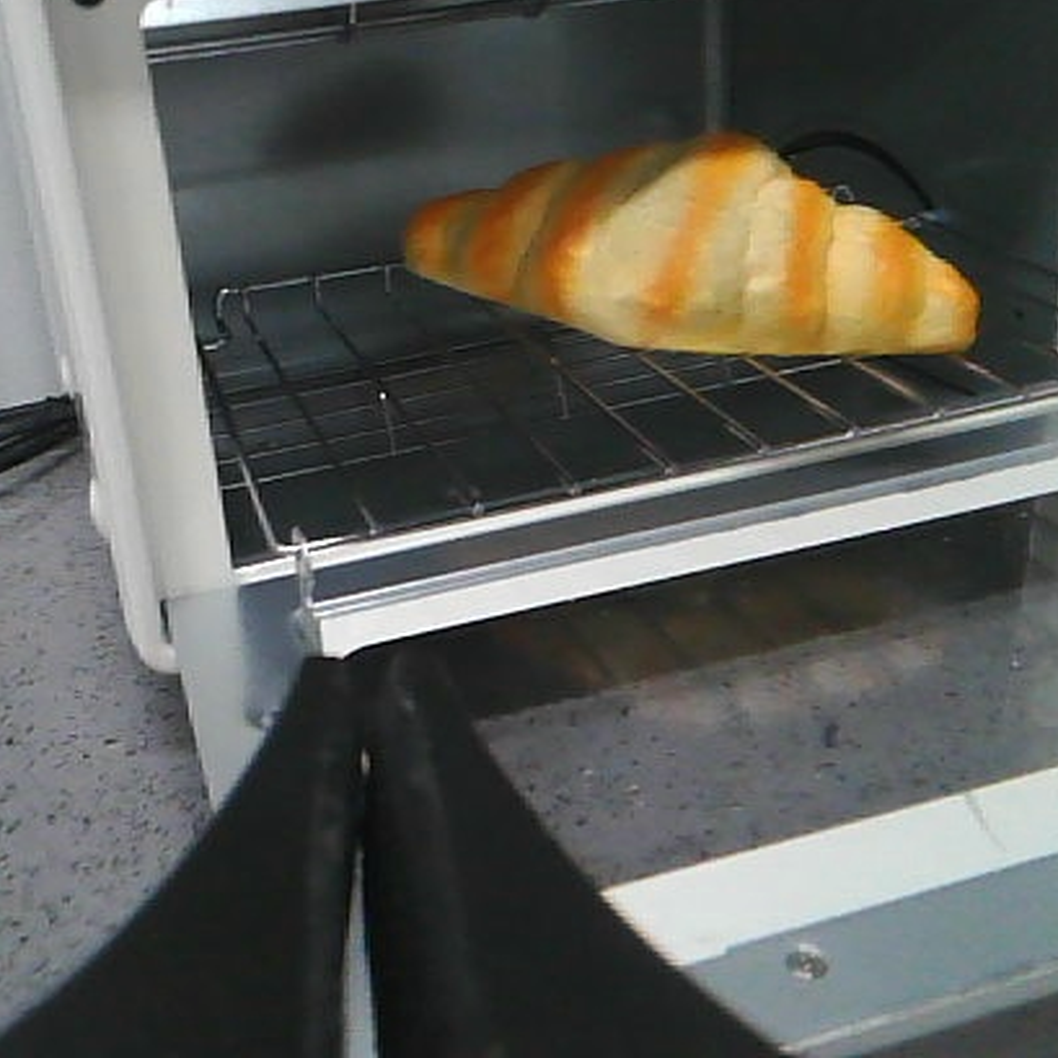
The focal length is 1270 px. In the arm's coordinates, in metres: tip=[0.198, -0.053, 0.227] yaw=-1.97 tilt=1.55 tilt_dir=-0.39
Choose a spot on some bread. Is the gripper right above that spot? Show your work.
Bread: pixel (694, 244)
Spot straight below the gripper: below the picture
Error right in the picture: about 0.082 m
Error up in the picture: about 0.216 m
Picture right, in the arm's axes = (cos(yaw), sin(yaw)) = (cos(-1.97), sin(-1.97)) = (-0.389, -0.921)
Picture up, in the arm's axes = (-sin(yaw), cos(yaw)) = (0.921, -0.389)
Move = error right * picture right + error up * picture up = 0.082 * (-0.389, -0.921) + 0.216 * (0.921, -0.389) = (0.167, -0.160) m
Goal = tip + move = (0.198, -0.053) + (0.167, -0.160) = (0.365, -0.213) m
Distance to move = sqrt(0.167^2 + (-0.160)^2) = 0.231 m
Lined up (within 0.02 m)? 0.231 >= 0.02, so no
